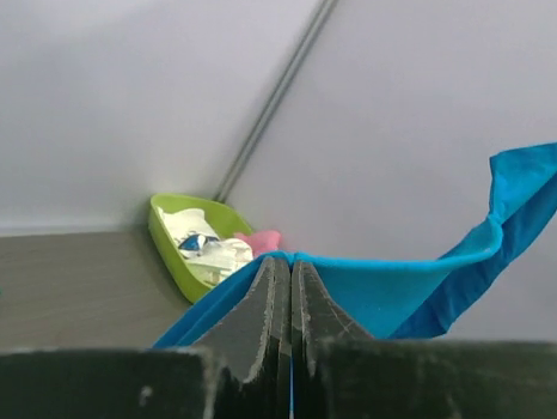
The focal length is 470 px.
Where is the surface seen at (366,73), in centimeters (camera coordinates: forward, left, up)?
(107.4, -20.3, 31.3)

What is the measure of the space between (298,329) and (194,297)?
3.142ft

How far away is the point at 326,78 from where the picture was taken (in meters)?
1.138

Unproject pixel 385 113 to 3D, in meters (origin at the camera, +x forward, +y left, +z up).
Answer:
(1.046, -0.241, 0.216)

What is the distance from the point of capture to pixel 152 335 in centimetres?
89.8

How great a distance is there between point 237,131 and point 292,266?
3.718 ft

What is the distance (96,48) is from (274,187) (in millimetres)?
559

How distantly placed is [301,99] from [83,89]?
0.523m

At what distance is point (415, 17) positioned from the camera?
999 mm

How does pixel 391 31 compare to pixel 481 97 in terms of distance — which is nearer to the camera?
pixel 481 97

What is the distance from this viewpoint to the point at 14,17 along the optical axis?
2.390ft

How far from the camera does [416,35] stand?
3.273 feet

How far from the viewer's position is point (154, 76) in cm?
95.8

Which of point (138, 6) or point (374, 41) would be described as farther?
point (374, 41)

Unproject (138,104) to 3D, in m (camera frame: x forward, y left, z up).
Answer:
(0.977, 0.288, 0.215)

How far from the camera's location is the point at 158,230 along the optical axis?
110.9 centimetres

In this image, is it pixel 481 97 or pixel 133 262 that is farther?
pixel 133 262

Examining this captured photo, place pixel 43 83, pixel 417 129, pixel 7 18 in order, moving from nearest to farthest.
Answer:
pixel 7 18
pixel 43 83
pixel 417 129

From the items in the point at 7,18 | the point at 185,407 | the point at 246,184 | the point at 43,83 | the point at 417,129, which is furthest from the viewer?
the point at 246,184

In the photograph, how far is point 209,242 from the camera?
1.187m

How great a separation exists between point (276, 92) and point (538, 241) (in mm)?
710

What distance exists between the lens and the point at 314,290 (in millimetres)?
109

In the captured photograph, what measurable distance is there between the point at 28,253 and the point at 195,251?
0.362 metres
